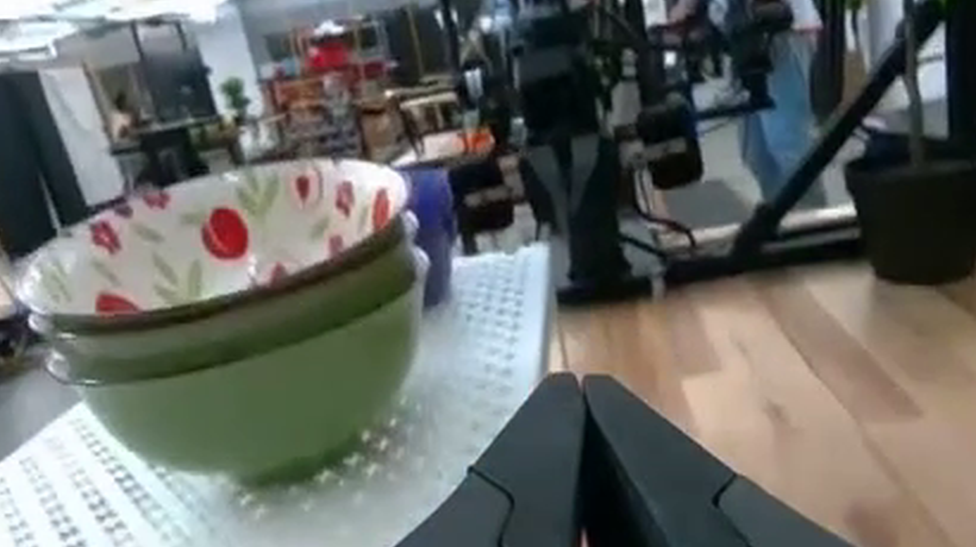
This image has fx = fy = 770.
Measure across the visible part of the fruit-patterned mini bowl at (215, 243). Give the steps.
True size ≈ 11.7 cm
Edges: (20, 295), (405, 194)
Size in pixels = √((405 - 20)² + (295 - 194)²) = 398 px
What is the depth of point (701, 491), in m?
0.071
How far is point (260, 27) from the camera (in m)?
4.655
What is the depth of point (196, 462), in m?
0.224
